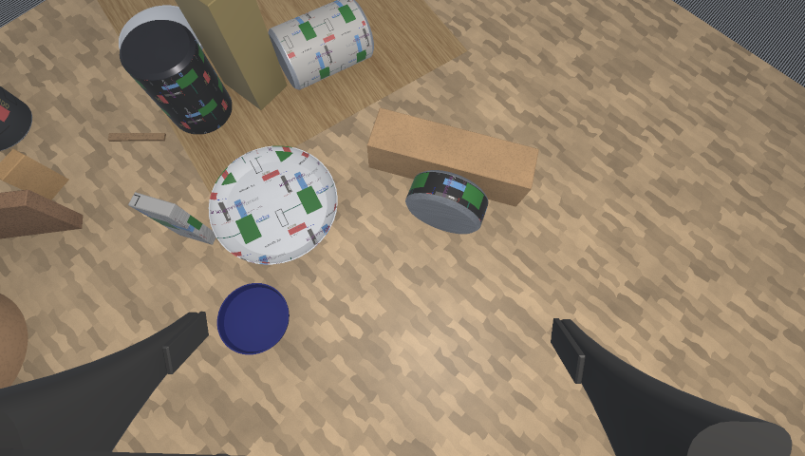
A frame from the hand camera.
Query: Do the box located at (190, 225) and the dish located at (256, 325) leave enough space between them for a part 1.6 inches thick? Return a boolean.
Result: True
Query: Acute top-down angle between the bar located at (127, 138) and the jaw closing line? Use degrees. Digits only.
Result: 3
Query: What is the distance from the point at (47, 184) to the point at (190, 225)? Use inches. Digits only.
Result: 7.8
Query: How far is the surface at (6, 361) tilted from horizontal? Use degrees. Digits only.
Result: 87
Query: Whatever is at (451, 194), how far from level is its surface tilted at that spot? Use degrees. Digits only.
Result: 1
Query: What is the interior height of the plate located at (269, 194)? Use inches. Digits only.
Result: 0.5
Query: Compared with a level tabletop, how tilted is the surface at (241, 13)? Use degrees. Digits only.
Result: 90
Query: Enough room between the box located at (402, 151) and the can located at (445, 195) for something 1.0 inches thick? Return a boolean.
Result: False
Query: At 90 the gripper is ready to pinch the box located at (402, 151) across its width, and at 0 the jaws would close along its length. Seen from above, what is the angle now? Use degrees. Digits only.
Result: 14
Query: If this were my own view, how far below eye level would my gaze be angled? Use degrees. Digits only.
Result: 72
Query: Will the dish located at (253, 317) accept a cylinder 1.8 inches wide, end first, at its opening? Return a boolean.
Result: True
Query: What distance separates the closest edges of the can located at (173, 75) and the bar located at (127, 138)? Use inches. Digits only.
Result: 0.6
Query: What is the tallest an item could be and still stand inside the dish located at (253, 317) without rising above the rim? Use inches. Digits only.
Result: 0.4
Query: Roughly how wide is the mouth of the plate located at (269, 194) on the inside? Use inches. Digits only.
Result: 5.5
